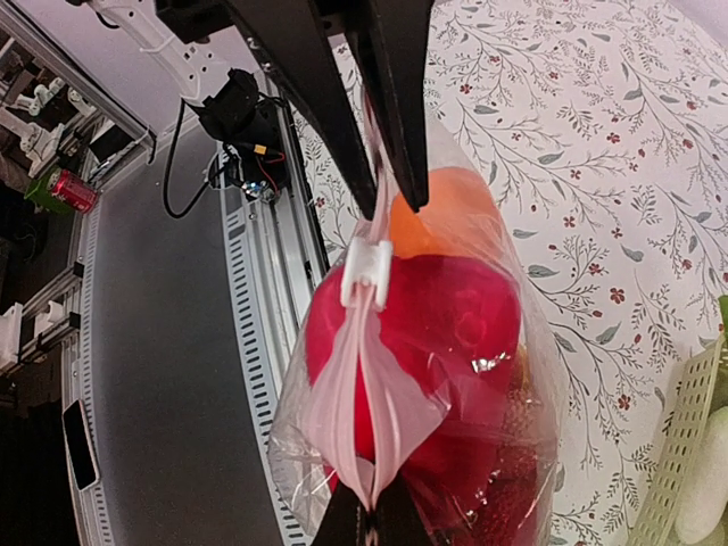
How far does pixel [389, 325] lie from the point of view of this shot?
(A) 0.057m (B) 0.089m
B
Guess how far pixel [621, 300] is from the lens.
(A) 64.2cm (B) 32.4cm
B
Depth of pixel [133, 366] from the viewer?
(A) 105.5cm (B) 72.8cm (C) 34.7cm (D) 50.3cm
D
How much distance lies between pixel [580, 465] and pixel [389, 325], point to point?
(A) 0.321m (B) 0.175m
A
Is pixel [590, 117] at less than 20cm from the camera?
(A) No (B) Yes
A
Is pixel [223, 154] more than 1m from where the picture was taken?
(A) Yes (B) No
B
